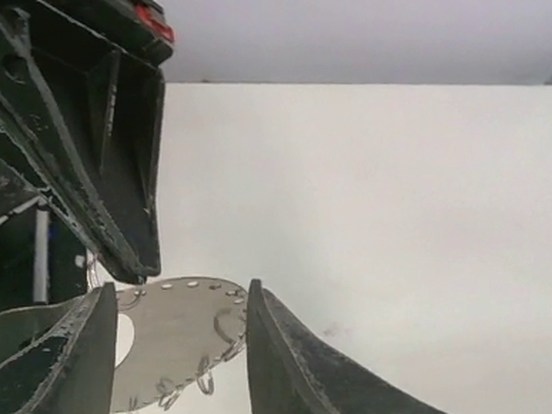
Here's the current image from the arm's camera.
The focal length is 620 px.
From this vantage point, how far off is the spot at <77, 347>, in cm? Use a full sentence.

From where the picture was taken, the spot at <77, 347> is about 9.5cm away.

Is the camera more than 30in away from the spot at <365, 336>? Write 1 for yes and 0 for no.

0

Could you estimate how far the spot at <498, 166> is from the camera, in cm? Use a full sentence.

Relative to the camera, the spot at <498, 166> sits at a depth of 74.9cm.

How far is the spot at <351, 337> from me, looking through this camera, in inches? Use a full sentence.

The estimated depth of the spot at <351, 337> from the camera is 21.6in.

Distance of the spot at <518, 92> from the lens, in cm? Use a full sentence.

The z-distance from the camera to the spot at <518, 92> is 86.0cm.

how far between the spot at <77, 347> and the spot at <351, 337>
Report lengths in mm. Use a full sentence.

The straight-line distance between the spot at <77, 347> and the spot at <351, 337> is 472mm.

